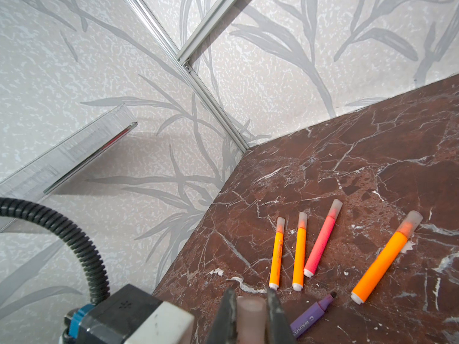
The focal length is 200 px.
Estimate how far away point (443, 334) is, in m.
0.19
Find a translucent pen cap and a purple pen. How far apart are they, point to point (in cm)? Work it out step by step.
Translucent pen cap: pixel (412, 220), depth ≈ 25.8 cm
Purple pen: pixel (314, 313), depth ≈ 25.7 cm
Offset across the image ≈ 16.7 cm
Depth offset = 25.8 - 25.7 = 0.1 cm
Distance = √(offset across the image² + depth offset²) = √(16.7² + 0.1²) = 16.7 cm
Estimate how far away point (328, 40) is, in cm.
49.6
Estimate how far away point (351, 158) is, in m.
0.42
